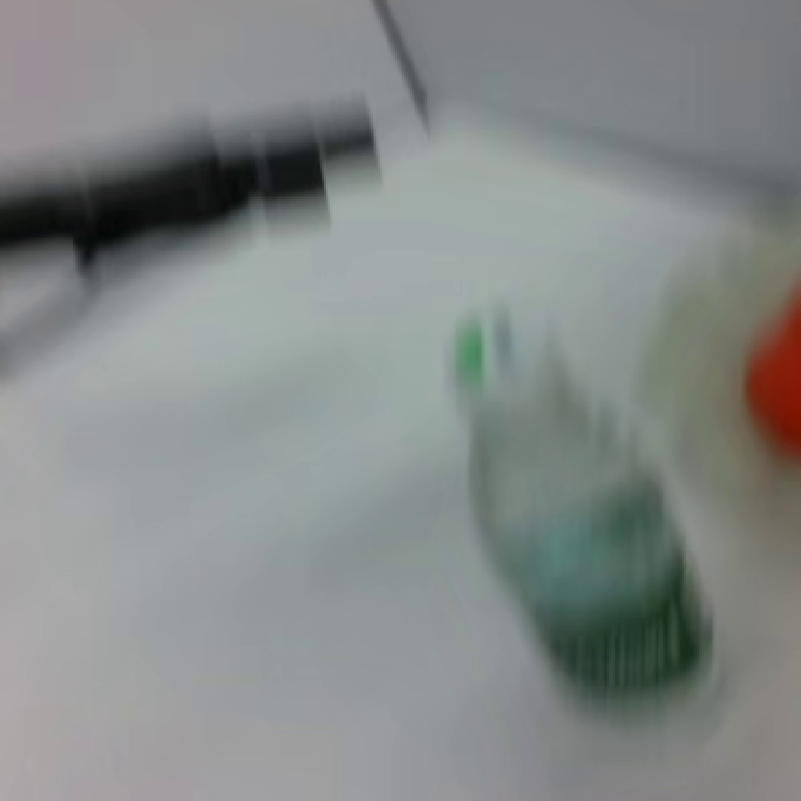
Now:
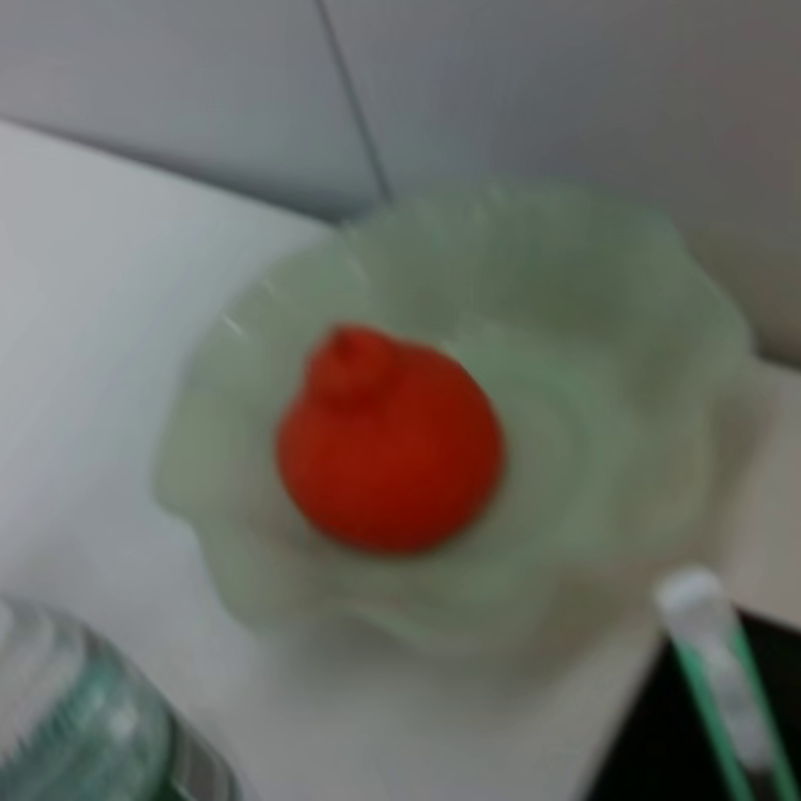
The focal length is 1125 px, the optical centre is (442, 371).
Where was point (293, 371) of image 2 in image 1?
[759, 312]
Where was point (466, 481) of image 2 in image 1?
out of view
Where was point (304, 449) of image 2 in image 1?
[780, 368]
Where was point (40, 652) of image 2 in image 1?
[604, 445]
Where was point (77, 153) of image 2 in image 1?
[544, 139]
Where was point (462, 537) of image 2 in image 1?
out of view
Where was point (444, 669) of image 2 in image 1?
out of view
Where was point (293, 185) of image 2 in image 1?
[750, 169]
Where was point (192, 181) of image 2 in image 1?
[649, 165]
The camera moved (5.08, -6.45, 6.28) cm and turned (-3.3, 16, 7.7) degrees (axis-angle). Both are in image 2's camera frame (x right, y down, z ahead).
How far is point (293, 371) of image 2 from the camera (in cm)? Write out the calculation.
Same point in image 1: (759, 312)
Lens distortion: small
With the camera's turn undone = (759, 312) rotated by (3.3, -16, -7.7) degrees = (424, 230)
Parallax in y = 230 − 371 = -141 px
Pixels from centre = 230 − 371 = -141 px
Depth = (focal length × move down − pixels from centre × move ahead) ÷ parallax = (1125 × (-6.45) − (-141) × 6.28) ÷ (-141) = (-7256.25 − (-885.48)) ÷ (-141) = -6370.77 ÷ (-141) = 45.2 cm
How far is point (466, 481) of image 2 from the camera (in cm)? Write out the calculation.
Same point in image 1: out of view, so can't triangulate
Depth by eye ≈ 39.9 cm
